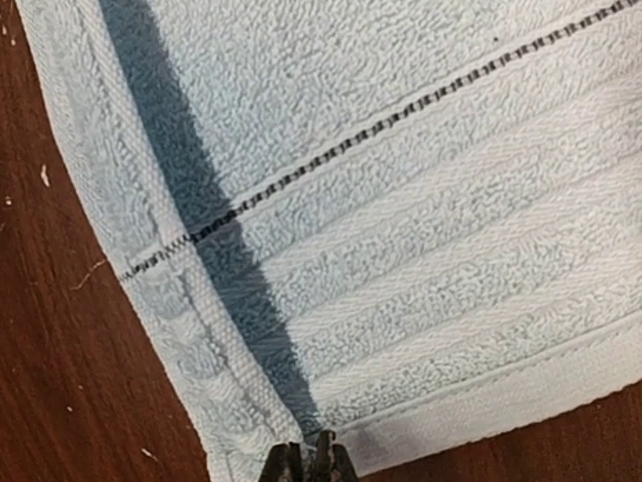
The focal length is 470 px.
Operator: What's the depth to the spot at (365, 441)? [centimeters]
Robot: 11 centimeters
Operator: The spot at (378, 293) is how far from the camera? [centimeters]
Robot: 10 centimeters
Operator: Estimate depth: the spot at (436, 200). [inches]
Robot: 4 inches
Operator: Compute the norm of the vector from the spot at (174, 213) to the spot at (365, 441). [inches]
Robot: 3 inches
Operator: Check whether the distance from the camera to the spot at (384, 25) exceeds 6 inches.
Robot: no
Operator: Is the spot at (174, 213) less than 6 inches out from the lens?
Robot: yes
